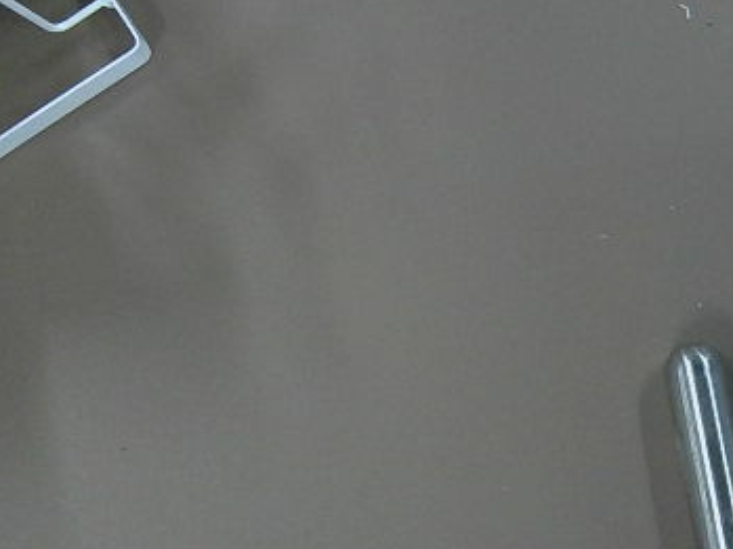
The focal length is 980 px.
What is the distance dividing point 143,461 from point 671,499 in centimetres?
21.3

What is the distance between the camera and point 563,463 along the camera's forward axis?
1.283 feet

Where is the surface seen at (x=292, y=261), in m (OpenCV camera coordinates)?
(-0.030, -0.005, 0.413)

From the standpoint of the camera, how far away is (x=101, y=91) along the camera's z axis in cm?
43.0

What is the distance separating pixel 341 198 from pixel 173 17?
108mm

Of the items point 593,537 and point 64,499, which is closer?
point 593,537

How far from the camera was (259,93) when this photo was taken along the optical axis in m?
0.423

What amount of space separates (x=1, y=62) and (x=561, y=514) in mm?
302

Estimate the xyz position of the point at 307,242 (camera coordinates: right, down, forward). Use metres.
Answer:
(-0.024, -0.013, 0.413)

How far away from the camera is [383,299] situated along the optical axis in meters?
0.407

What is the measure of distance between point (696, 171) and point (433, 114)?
0.373 feet

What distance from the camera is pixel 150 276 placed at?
16.50 inches

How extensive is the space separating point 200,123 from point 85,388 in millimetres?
119

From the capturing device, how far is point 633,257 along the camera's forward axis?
397 mm

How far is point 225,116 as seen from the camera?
0.423m

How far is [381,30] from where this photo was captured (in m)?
0.420

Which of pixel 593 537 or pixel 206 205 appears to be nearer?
pixel 593 537

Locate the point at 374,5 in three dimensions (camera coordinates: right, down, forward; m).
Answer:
(0.004, -0.116, 0.422)

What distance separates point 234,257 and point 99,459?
97 mm

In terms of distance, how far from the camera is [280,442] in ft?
1.329
